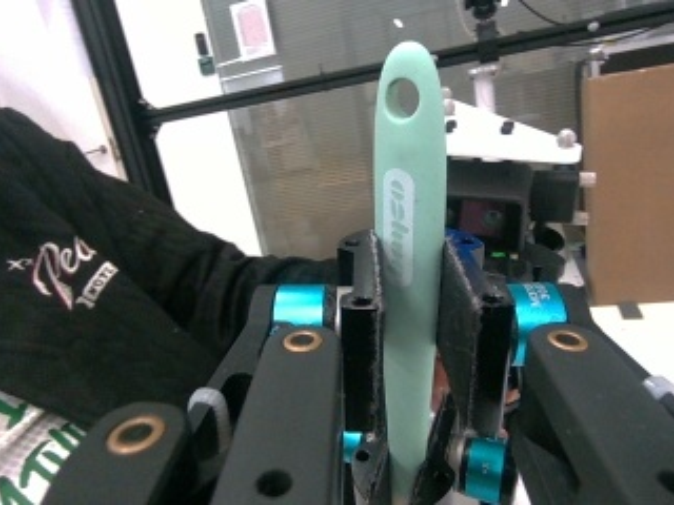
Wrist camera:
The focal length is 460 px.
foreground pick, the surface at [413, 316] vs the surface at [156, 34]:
The surface at [413, 316]
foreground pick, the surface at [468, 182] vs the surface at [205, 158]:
The surface at [468, 182]
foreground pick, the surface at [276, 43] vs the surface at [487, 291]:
The surface at [487, 291]
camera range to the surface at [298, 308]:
8.7cm
